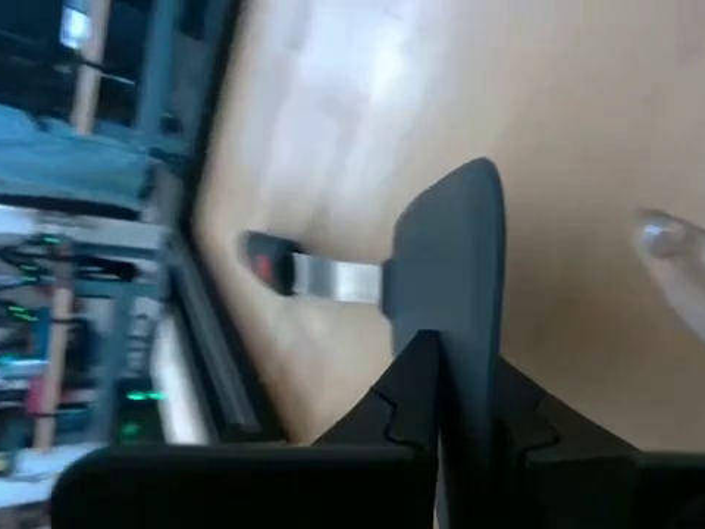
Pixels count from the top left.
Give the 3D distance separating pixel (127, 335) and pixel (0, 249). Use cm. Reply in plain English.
The 3D distance between pixel (127, 335) and pixel (0, 249) comes to 86.8 centimeters.
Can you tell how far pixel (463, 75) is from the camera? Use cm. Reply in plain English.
From the viewpoint of this photo, pixel (463, 75) is 17.9 centimeters away.
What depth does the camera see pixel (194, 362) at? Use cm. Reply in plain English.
The range from the camera to pixel (194, 362) is 38.1 centimeters.
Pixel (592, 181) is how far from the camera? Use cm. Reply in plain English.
The depth of pixel (592, 181) is 13.0 centimeters.
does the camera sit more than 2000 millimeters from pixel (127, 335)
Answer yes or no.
yes
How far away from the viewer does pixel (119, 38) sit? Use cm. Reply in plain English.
The camera is separated from pixel (119, 38) by 265.6 centimeters.
